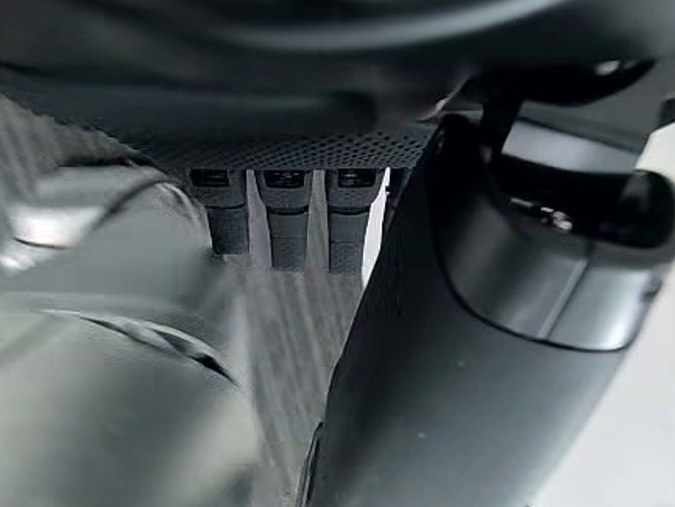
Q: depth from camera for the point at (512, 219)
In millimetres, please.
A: 54 millimetres
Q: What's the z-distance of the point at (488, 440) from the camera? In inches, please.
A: 2.7 inches
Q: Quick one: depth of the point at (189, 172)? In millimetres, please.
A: 121 millimetres
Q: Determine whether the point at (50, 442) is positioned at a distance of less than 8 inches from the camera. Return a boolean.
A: True
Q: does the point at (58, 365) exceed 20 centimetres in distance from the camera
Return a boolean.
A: False
